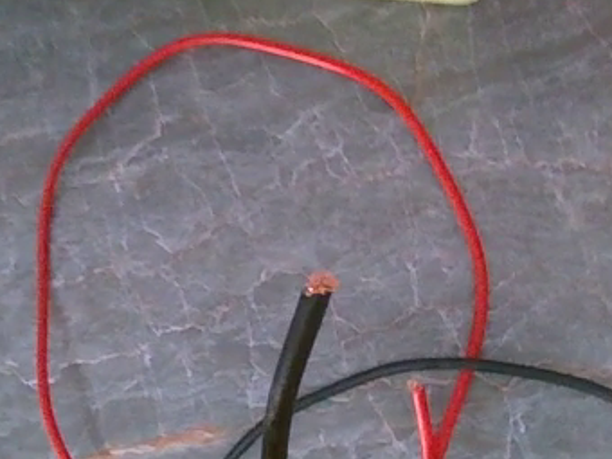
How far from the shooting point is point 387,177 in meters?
0.20

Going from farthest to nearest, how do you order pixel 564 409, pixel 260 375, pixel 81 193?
pixel 81 193 → pixel 260 375 → pixel 564 409

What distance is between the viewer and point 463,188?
0.20 meters

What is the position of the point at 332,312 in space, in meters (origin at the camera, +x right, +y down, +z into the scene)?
(0.007, 0.023, 0.199)

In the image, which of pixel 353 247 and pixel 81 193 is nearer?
pixel 353 247

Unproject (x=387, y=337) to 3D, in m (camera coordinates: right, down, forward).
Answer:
(0.022, 0.030, 0.194)

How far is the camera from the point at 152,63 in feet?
0.73

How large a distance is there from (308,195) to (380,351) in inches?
1.94

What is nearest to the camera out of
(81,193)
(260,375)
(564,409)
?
(564,409)

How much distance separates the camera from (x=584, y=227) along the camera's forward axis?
0.19m

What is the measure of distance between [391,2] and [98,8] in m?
0.10

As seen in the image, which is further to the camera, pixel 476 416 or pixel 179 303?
pixel 179 303

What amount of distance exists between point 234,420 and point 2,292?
8.9 cm

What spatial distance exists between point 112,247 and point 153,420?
5.5cm

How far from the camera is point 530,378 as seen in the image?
184 millimetres

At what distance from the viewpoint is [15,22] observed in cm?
24.0

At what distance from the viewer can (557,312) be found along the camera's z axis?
0.606ft

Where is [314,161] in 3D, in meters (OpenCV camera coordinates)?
(0.002, -0.020, 0.207)

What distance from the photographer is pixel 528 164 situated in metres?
0.19

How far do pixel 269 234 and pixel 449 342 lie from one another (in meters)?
0.06

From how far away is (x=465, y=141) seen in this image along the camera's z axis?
0.647 feet

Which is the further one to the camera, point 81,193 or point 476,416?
point 81,193

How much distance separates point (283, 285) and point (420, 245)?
4.0 centimetres
